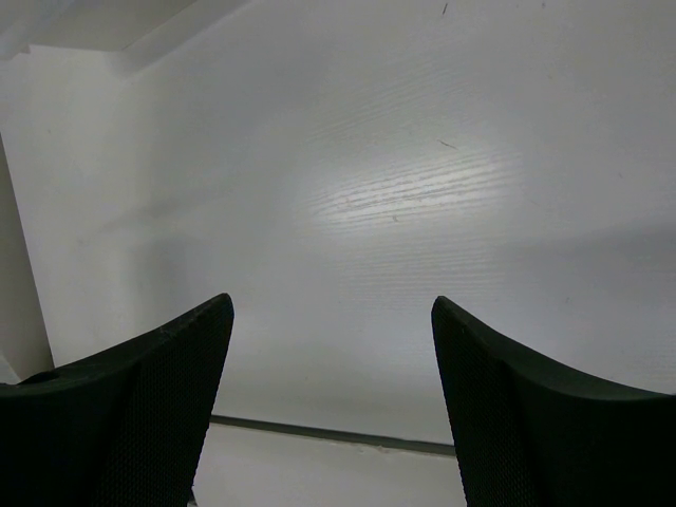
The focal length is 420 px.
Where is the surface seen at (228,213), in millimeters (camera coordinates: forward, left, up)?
(440, 126, 39)

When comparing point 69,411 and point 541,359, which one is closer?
point 69,411

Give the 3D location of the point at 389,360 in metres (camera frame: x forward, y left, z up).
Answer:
(0.365, -0.037, -0.097)

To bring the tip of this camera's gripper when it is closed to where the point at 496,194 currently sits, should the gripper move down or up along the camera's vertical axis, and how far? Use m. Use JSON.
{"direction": "up", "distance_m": 0.059}

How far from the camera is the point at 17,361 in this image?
0.718 metres

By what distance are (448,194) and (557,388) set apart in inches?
10.29

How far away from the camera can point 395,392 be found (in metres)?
0.367

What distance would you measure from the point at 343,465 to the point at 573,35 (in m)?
0.402

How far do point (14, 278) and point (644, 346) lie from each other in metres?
0.908

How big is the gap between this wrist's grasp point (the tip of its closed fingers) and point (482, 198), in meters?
0.198

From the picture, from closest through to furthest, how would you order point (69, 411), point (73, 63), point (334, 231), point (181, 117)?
point (69, 411), point (334, 231), point (181, 117), point (73, 63)

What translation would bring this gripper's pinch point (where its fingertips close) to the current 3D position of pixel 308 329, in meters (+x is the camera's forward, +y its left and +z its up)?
(0.257, 0.032, -0.058)

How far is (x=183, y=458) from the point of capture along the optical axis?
0.343ft

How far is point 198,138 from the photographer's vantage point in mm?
447

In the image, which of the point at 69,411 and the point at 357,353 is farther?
the point at 357,353

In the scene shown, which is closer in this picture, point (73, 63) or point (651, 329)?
point (651, 329)

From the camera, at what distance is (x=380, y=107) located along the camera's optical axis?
33.6 cm

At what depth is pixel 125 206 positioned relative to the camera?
0.533m

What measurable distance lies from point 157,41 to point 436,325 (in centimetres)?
47.4

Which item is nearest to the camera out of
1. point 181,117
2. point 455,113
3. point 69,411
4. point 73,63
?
point 69,411

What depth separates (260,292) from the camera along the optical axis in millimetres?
433

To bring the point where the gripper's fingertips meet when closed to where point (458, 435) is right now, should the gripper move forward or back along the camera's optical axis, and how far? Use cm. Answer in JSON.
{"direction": "back", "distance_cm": 3.5}

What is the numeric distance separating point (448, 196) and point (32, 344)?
79.6cm

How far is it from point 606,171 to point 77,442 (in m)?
0.301

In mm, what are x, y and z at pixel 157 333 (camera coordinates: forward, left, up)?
(104, 48, -21)

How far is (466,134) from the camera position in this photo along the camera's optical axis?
0.305 meters

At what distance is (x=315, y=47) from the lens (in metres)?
0.359
